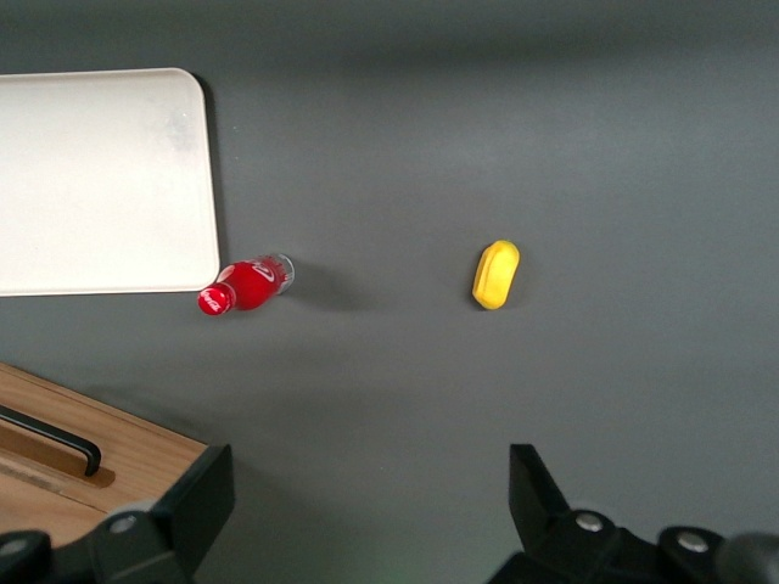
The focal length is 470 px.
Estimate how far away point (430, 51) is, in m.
0.548
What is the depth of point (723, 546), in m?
0.093
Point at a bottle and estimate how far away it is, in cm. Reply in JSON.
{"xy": [250, 282], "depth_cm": 47.2}
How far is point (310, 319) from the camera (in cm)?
60.8
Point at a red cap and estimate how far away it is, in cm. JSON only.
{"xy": [217, 298], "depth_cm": 42.1}
